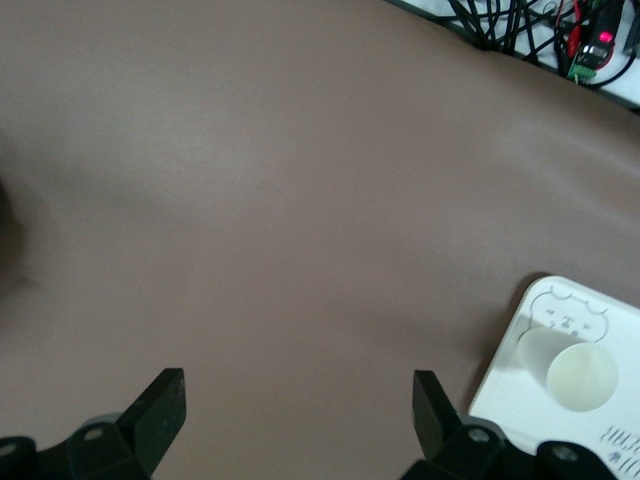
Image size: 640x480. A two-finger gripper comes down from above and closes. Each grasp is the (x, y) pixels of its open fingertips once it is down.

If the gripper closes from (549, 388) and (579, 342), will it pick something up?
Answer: No

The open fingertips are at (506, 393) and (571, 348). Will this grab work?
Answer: No

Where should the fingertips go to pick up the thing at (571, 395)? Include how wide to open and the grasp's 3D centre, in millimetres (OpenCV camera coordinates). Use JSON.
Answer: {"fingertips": [[540, 398], [590, 333]], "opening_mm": 90, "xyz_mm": [265, 133, 420]}

